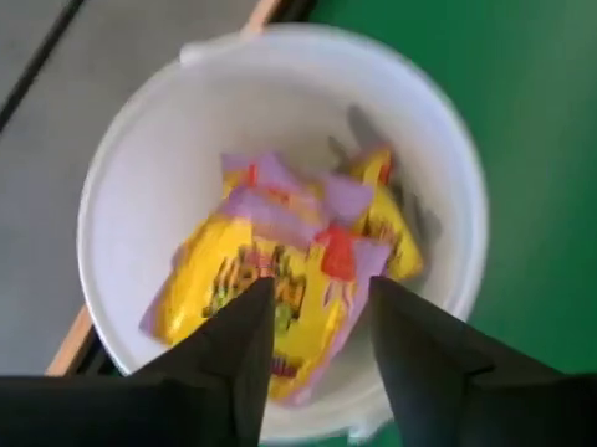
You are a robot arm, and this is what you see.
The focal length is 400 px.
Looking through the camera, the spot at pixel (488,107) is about 0.25 meters away.
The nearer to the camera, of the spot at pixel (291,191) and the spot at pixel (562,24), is the spot at pixel (291,191).
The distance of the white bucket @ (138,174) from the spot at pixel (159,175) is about 0.01 meters.
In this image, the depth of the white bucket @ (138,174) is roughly 0.16 meters.
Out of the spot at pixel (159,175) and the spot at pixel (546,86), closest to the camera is the spot at pixel (159,175).
